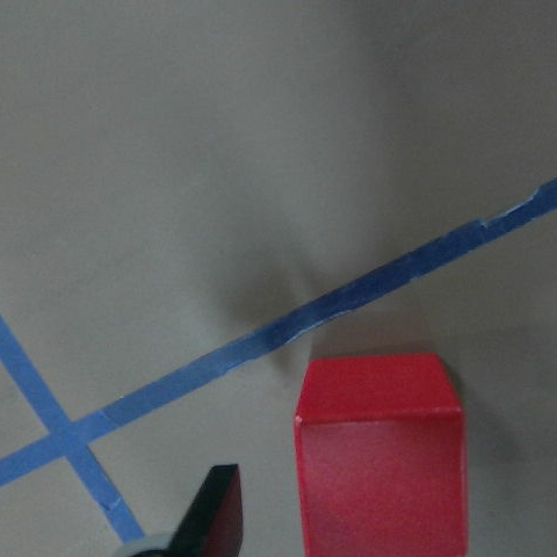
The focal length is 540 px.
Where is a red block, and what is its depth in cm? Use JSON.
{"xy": [381, 418], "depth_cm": 15.3}
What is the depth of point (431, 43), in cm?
17.9
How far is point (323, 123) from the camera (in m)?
0.183
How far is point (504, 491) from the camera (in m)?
0.208
